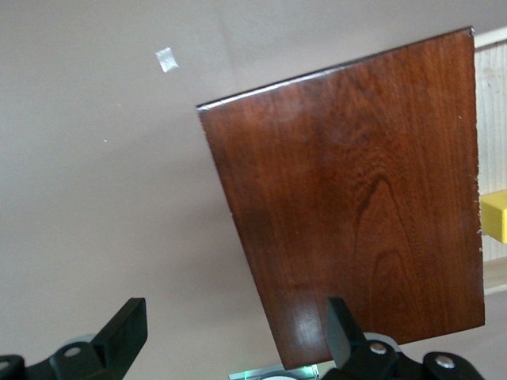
* **up-down alignment to the yellow block, tool frame:** up by 30 millimeters
* **remaining stroke from fingertips to the yellow block:** 222 millimeters
* **sideways alignment to the yellow block:** right by 309 millimeters
